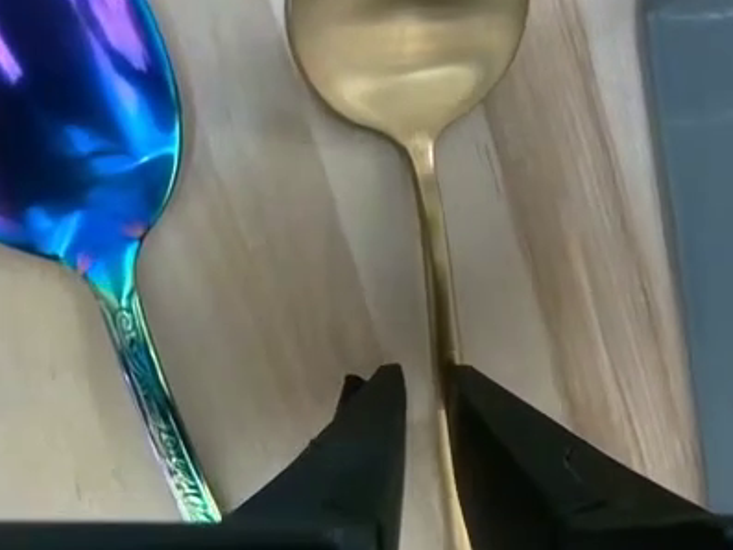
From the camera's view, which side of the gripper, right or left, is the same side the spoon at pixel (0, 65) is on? left
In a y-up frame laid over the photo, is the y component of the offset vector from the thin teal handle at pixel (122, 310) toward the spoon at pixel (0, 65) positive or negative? positive
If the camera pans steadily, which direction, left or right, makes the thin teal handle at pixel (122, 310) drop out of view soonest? right
